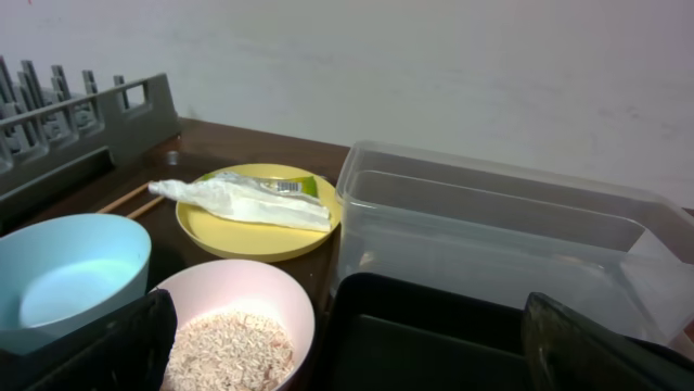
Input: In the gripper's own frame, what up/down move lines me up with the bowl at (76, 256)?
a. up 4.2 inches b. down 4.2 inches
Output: b. down 4.2 inches
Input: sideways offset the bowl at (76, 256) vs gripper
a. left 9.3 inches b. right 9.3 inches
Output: a. left 9.3 inches
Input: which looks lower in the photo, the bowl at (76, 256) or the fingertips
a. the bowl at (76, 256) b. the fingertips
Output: b. the fingertips
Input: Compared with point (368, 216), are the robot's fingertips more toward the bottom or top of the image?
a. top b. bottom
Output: b. bottom
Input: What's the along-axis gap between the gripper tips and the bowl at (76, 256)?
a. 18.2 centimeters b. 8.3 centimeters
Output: a. 18.2 centimeters
